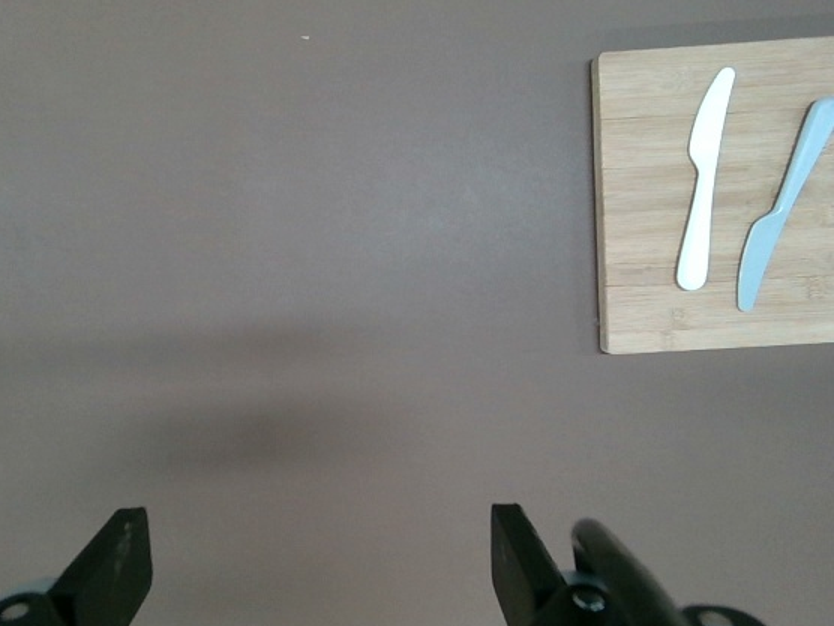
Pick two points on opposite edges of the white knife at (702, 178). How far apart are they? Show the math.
Physical span ≈ 16.4 cm
Endpoints: (687, 288), (716, 77)
Span in pixels = √((716 − 687)² + (288 − 77)²) = 213 px
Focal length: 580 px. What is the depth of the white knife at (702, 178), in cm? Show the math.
Distance = focal length × physical span / span in pixels = 580 × 16.4 / 213 = 44.7 cm
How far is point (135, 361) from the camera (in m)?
0.49
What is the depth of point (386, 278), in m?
0.48
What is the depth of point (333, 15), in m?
0.46
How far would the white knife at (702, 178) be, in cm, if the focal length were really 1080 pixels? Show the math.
Distance = focal length × physical span / span in pixels = 1080 × 16.4 / 213 = 83.2 cm
